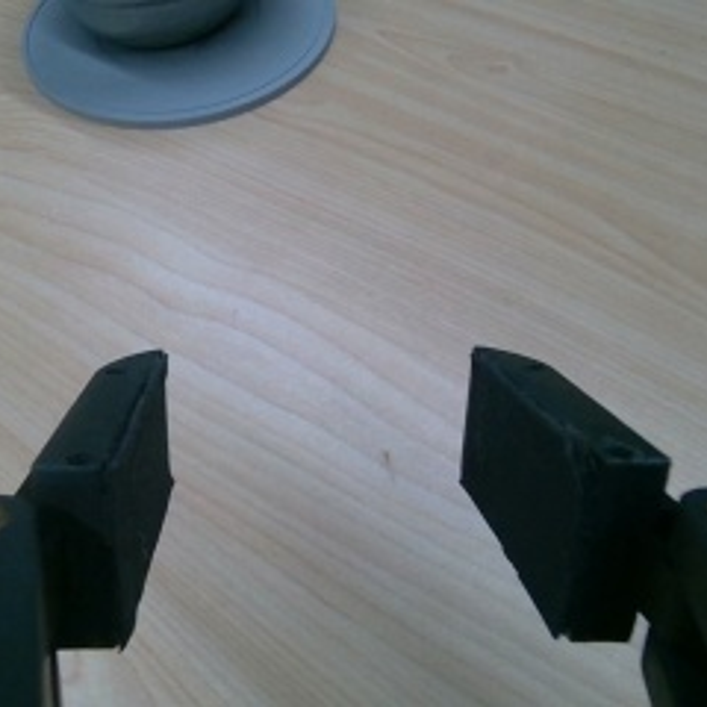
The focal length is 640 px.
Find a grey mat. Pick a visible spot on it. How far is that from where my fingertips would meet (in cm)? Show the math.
Where the fingertips would meet: at (314, 390), depth: about 11.2 cm
Grey mat: at (231, 78), depth: about 29.9 cm
Forward = object depth - fingertip depth = 29.9 - 11.2 = 18.7 cm
Right of the fingertips: about -2.4 cm
Down from the fingertips: about -13.5 cm
Total distance = sqrt(forward^2 + right^2 + down^2) = sqrt(18.7^2 + (-2.4)^2 + (-13.5)^2) = 23.2 cm
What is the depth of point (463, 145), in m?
0.27
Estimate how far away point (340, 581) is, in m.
0.18
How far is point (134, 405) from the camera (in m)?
0.08
